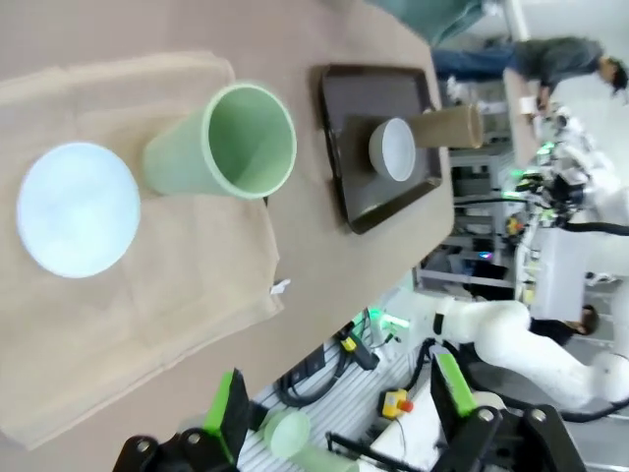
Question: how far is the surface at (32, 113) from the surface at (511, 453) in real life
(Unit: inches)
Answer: 15.9 in

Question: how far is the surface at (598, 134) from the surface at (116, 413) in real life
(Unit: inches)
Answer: 168.4 in

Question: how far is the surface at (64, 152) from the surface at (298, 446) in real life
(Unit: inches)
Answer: 31.1 in

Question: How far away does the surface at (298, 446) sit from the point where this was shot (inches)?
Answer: 30.3 in

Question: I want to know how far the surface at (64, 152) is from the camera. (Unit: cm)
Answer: 25.7 cm

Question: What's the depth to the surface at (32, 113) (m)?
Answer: 0.247 m

